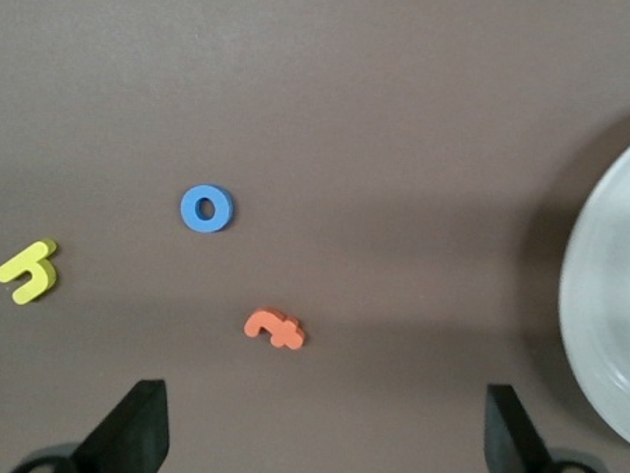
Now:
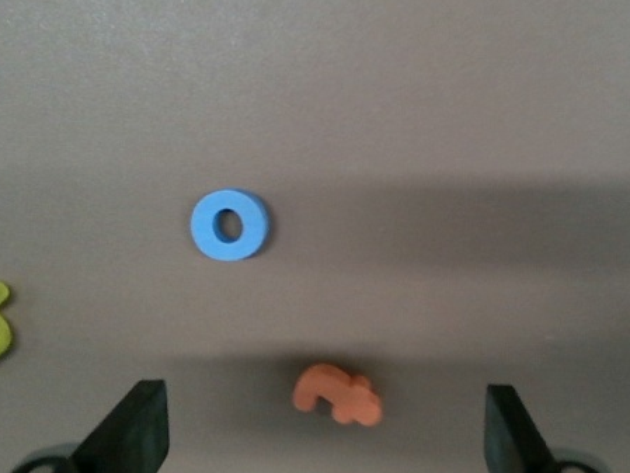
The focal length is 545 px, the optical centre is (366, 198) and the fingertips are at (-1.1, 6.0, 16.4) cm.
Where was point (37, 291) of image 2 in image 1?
[75, 247]
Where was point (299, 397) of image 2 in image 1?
[249, 327]
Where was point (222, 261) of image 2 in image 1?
[200, 233]
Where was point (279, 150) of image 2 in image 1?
[242, 160]
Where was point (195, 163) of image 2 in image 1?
[185, 166]
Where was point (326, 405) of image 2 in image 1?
[267, 333]
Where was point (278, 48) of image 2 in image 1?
[245, 81]
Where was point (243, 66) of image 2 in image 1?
[220, 93]
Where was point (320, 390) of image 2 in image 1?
[263, 323]
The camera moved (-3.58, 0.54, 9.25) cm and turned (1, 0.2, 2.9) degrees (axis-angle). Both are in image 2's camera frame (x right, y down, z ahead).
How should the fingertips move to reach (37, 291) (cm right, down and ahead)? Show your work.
Match in image 1: (75, 247)
Lens distortion: small
Corrected for the turn = (75, 247) rotated by (-1, -0.2, -2.9) degrees = (75, 271)
Parallax in x = 75 - 37 = 38 px
Pixels from centre = 75 - 366 = -291 px
Depth = (focal length × move right - pixels from centre × move ahead) / parallax = (545 × (-3.58) - (-291) × 9.25) / 38 = (-1951.1 - (-2691.75)) / 38 = 740.65 / 38 = 19.5 cm
Right of the camera = (x - centre x) × depth / focal length = (37 - 366) × 19.5 / 545 = -11.8 cm
Down from the camera = (y - centre y) × depth / focal length = (291 - 198) × 19.5 / 545 = 3.3 cm
Offset = (right, down, depth) - fingertips = (-11.8, 3.3, 19.5) - (-1.1, 6.0, 16.4) = (-10.7, -2.7, 3.1) cm
Between the fingers? no
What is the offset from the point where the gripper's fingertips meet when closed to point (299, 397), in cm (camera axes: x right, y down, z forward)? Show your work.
Match in image 1: (249, 327)
Lens distortion: small
Corrected for the turn = (249, 327) rotated by (-1, -0.2, -2.9) degrees = (253, 343)
Parallax in y = 343 - 397 = -54 px
Pixels from centre = 343 - 198 = 145 px
Depth = (focal length × move down - pixels from centre × move ahead) / parallax = (545 × 0.54 - 145 × 9.25) / (-54) = (294.3 - 1341.25) / (-54) = -1046.95 / (-54) = 19.4 cm
Right of the camera = (x - centre x) × depth / focal length = (299 - 366) × 19.4 / 545 = -2.4 cm
Down from the camera = (y - centre y) × depth / focal length = (397 - 198) × 19.4 / 545 = 7.1 cm
Offset = (right, down, depth) - fingertips = (-2.4, 7.1, 19.4) - (-1.1, 6.0, 16.4) = (-1.3, 1.1, 3.0) cm
Between the fingers? no
